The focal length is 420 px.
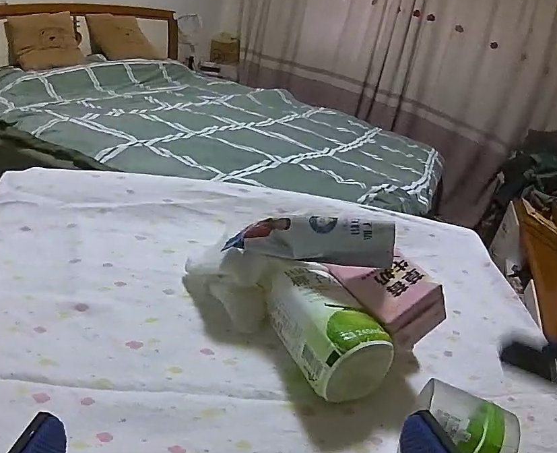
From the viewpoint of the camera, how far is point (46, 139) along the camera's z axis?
1.129 m

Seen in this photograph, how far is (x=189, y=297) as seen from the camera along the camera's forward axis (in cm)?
32.3

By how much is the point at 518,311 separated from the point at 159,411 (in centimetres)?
44.0

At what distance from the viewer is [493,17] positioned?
245.6 cm

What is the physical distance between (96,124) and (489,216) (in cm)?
247.6

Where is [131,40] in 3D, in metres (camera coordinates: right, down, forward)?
(-0.883, -1.232, 2.361)

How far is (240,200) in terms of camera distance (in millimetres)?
470

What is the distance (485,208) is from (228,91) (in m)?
1.968

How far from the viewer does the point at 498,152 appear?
269.8 centimetres

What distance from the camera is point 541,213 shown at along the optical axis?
1853mm

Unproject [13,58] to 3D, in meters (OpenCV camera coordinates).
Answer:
(-1.347, -0.973, 1.756)

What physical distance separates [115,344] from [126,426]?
0.226 ft

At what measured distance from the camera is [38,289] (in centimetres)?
28.4

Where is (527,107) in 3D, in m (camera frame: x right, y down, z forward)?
(1.805, -0.939, 2.541)

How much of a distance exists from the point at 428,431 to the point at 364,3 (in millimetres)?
3359

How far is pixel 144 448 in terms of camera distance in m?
0.193

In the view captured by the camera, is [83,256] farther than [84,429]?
Yes

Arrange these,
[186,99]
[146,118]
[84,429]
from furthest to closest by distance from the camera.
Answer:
1. [186,99]
2. [146,118]
3. [84,429]

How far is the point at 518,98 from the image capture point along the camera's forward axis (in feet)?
8.366

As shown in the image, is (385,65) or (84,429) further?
(385,65)

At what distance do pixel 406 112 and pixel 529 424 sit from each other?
116.53 inches

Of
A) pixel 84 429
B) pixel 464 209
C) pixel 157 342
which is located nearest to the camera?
pixel 84 429

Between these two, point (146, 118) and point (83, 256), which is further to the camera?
point (146, 118)
